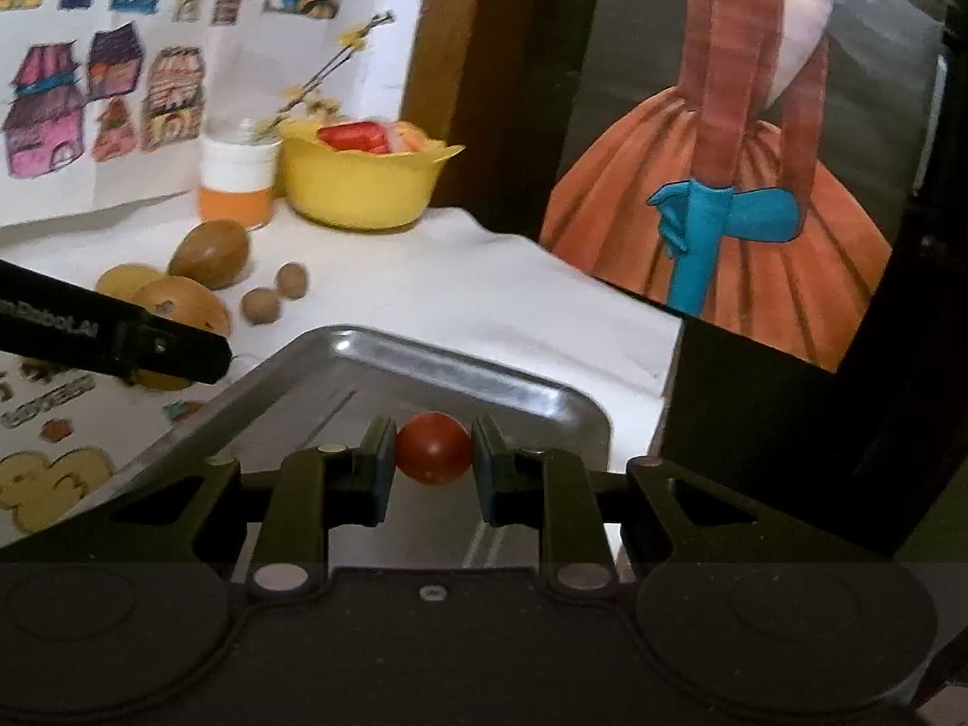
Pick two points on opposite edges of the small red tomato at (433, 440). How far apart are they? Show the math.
Physical size ~ 2.1 cm
Edge pixels: (433, 412), (433, 486)
Size in pixels = 486 - 412 = 74 px
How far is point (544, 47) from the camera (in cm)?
76.0
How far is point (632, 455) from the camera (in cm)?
30.2
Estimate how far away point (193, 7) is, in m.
0.403
